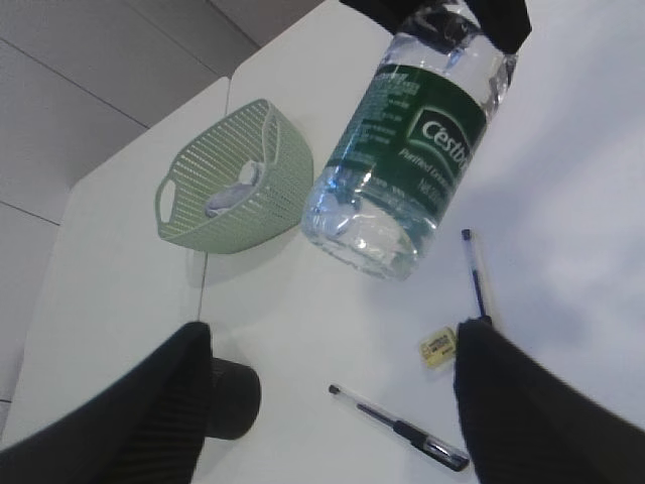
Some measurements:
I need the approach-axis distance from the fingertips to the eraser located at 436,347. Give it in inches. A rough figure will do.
10 inches
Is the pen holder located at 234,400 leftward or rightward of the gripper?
left
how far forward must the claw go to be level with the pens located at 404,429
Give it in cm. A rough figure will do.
22 centimetres
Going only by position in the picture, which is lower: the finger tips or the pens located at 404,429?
the pens located at 404,429
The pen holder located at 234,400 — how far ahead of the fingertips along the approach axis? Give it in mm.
318 millimetres
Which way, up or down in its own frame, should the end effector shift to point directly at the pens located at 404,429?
down
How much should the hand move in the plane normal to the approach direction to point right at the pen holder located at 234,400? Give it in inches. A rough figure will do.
left: 4 inches / down: 11 inches
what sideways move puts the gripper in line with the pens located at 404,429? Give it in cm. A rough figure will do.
right: 6 centimetres
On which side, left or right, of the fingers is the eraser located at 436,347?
right
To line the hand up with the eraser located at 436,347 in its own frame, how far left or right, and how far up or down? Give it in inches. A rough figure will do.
right: 4 inches / down: 7 inches
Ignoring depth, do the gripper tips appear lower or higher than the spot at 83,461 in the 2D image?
higher
